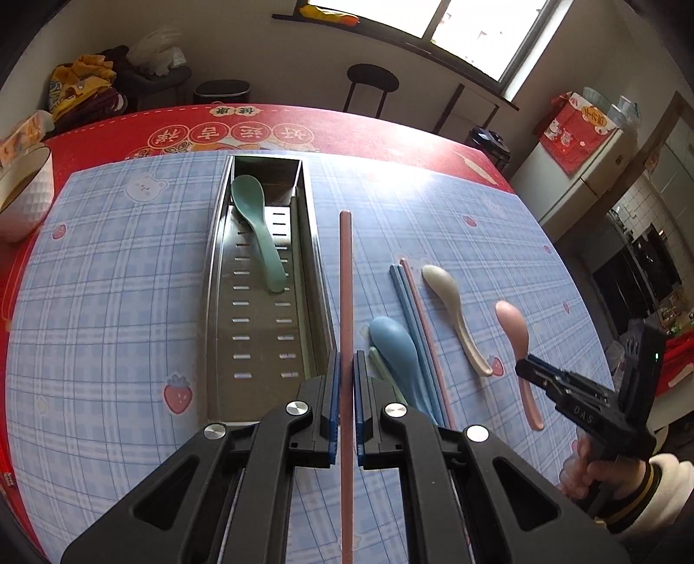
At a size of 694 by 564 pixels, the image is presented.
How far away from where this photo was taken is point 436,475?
4.8 centimetres

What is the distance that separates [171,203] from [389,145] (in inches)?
16.08

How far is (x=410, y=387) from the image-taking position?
21.7 cm

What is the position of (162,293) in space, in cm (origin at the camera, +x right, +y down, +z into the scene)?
(-16.3, 0.4, 19.9)

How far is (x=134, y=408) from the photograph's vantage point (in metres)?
0.143

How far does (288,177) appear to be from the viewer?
307mm

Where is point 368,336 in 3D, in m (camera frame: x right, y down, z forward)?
(0.022, 0.044, 0.242)

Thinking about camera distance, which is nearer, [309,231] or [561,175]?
[309,231]

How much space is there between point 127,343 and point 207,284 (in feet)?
0.316

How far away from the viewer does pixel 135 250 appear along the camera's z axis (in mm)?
209

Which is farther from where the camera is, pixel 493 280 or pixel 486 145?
pixel 486 145

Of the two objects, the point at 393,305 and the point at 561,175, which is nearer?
the point at 393,305

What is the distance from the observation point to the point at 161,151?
292 mm

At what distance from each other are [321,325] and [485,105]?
1768mm

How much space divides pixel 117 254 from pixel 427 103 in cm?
154.9

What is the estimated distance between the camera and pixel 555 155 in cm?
120.3

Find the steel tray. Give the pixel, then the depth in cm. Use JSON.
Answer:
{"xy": [310, 260], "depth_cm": 23.1}

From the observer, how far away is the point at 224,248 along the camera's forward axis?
9.52 inches
